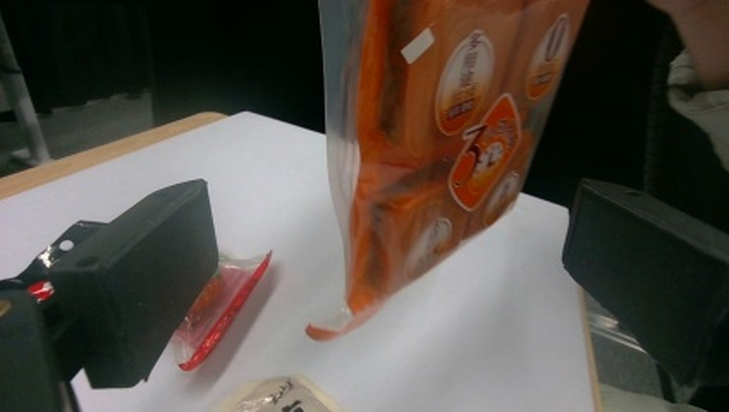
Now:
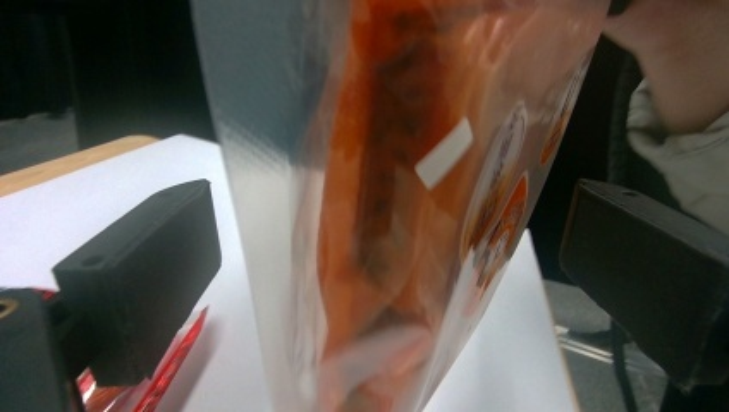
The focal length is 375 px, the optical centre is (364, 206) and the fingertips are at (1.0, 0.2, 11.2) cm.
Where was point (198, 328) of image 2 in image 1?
[264, 267]
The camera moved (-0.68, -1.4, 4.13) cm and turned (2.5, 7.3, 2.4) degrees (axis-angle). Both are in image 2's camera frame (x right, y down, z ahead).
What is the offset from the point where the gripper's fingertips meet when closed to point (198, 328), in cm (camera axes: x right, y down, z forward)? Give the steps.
In image 1: (264, 267)
Lens distortion: small
Corrected for the turn = (264, 267) rotated by (-2.5, -7.3, -2.4) degrees = (213, 292)
Parallax in y = 292 - 328 = -36 px
Pixels from centre = 292 - 206 = 86 px
Depth = (focal length * move down - pixels from centre * move ahead) / parallax = (375 * (-1.4) - 86 * 4.13) / (-36) = (-525 - 355.18) / (-36) = -880.18 / (-36) = 24.4 cm
Right of the camera: about -10.9 cm
Down from the camera: about 8.1 cm
Offset = (right, down, depth) - fingertips = (-10.9, 8.1, 24.4) - (1.0, 0.2, 11.2) = (-11.9, 7.9, 13.2) cm
Is that point where the fingertips would close? no
